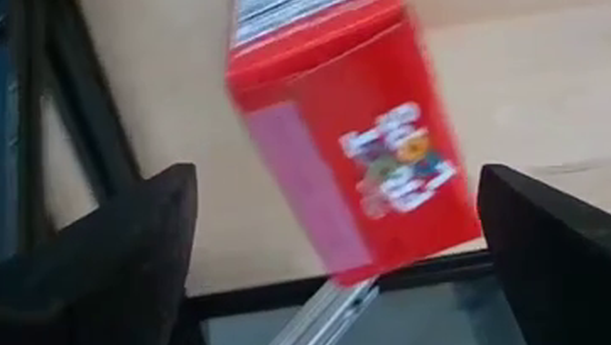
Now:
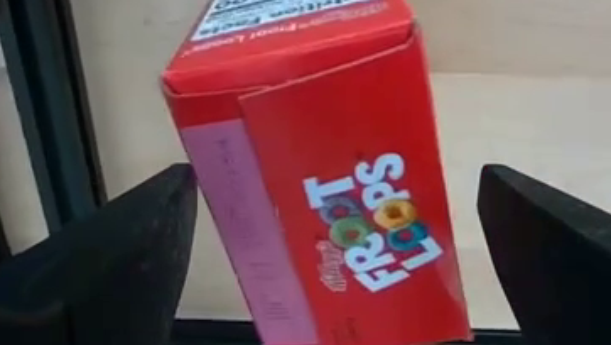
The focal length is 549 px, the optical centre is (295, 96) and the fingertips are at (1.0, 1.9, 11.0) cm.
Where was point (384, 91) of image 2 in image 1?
[392, 59]
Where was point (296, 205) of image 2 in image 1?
[339, 157]
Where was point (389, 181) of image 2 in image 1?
[409, 123]
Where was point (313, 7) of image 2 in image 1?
[326, 2]
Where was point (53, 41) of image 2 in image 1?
[83, 64]
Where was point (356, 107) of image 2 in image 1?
[375, 73]
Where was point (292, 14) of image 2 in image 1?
[311, 11]
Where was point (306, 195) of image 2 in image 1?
[345, 148]
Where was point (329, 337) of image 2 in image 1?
[379, 255]
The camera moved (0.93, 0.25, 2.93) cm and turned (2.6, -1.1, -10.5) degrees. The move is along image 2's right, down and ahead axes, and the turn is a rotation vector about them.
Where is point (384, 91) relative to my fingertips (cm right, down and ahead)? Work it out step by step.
In image 1: (392, 59)
Lens distortion: small
With the camera's turn undone = (392, 59) rotated by (-2.6, 1.1, 10.5) degrees = (406, 103)
Disparity in x = 406 - 384 = 22 px
Pixels from centre = 406 - 295 = 111 px
Depth = (focal length * move right - pixels from centre * move ahead) / disparity = (549 * 0.93 - 111 * 2.93) / 22 = (510.57 - 325.23) / 22 = 185.34 / 22 = 8.4 cm
Right of the camera = (x - centre x) * depth / focal length = (384 - 295) * 8.4 / 549 = 1.4 cm
Down from the camera = (y - centre y) * depth / focal length = (91 - 96) * 8.4 / 549 = -0.1 cm
From the fingertips = (right, down, depth) - fingertips = (1.4, -0.1, 8.4) - (1.0, 1.9, 11.0) = (0.4, -2.0, -2.6) cm
If I closed now, would that point be between the fingertips? no
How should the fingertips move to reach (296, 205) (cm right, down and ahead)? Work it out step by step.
In image 1: (339, 157)
Lens distortion: small
With the camera's turn undone = (339, 157) rotated by (-2.6, 1.1, 10.5) degrees = (336, 190)
Disparity in x = 336 - 296 = 40 px
Pixels from centre = 336 - 295 = 41 px
Depth = (focal length * move right - pixels from centre * move ahead) / disparity = (549 * 0.93 - 41 * 2.93) / 40 = (510.57 - 120.13) / 40 = 390.44 / 40 = 9.8 cm
Right of the camera = (x - centre x) * depth / focal length = (296 - 295) * 9.8 / 549 = 0.0 cm
Down from the camera = (y - centre y) * depth / focal length = (205 - 96) * 9.8 / 549 = 1.9 cm
From the fingertips = (right, down, depth) - fingertips = (0.0, 1.9, 9.8) - (1.0, 1.9, 11.0) = (-1.0, 0.0, -1.2) cm
If I closed now, would that point be between the fingertips? yes
